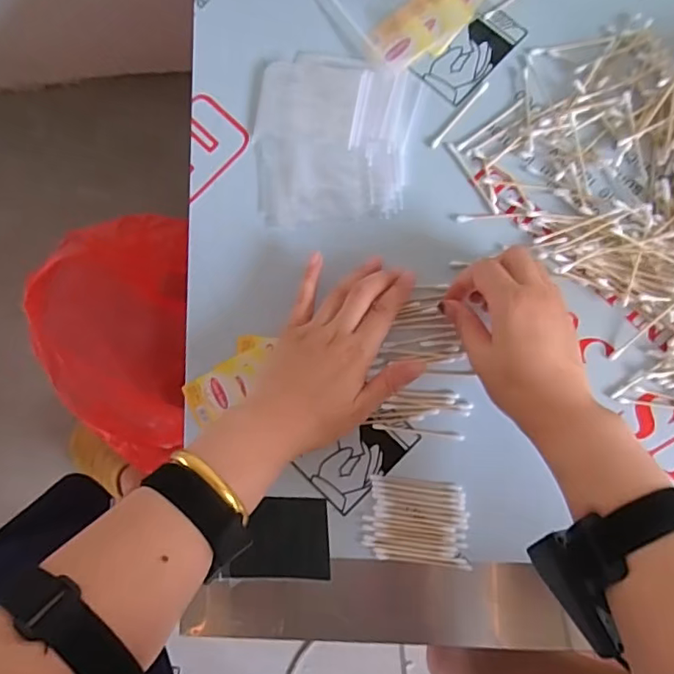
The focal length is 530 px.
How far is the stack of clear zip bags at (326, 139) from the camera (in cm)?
45.7
